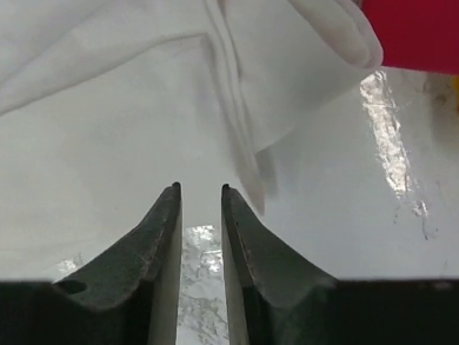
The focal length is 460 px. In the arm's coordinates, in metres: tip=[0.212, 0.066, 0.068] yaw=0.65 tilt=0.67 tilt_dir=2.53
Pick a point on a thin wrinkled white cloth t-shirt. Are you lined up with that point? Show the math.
Thin wrinkled white cloth t-shirt: pixel (74, 31)
Where the gripper would land if lowered vertically: (227, 159)
Gap right in the image ≈ -0.073 m
Gap up in the image ≈ 0.051 m
Image right, in the arm's axes = (cos(yaw), sin(yaw)) = (cos(0.65), sin(0.65)) = (0.796, 0.605)
Image up, in the arm's axes = (-sin(yaw), cos(yaw)) = (-0.605, 0.796)
Move = gap right × image right + gap up × image up = -0.073 × (0.796, 0.605) + 0.051 × (-0.605, 0.796) = (-0.089, -0.004) m
New position = tip + move = (0.212, 0.066) + (-0.089, -0.004) = (0.123, 0.062) m
Distance to move = √((-0.089)² + (-0.004)²) = 0.089 m
Lined up (within 0.02 m)? 0.089 ≥ 0.02, so no
